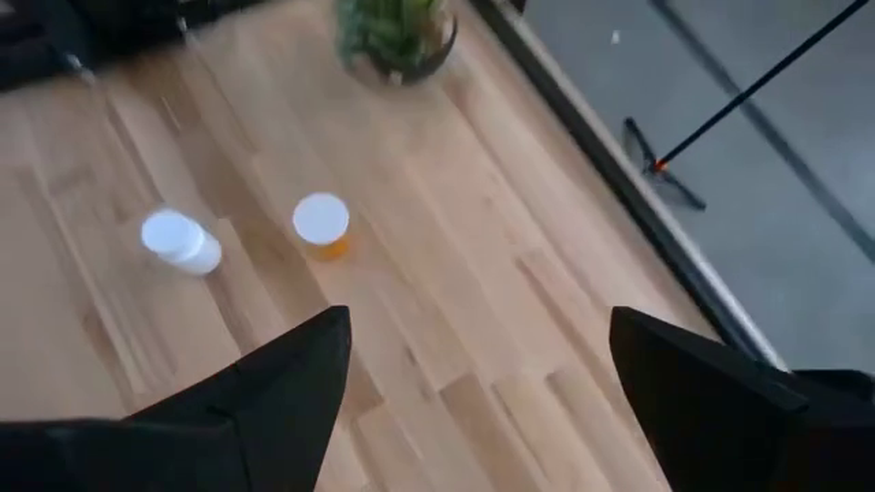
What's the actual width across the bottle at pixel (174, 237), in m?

Around 0.04 meters

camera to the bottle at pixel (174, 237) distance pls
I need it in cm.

Around 35 centimeters

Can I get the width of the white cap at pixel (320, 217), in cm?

Around 5 centimeters

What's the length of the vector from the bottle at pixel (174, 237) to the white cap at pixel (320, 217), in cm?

Around 11 centimeters

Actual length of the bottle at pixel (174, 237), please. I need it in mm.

Around 70 millimeters

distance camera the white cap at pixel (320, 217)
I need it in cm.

Around 37 centimeters

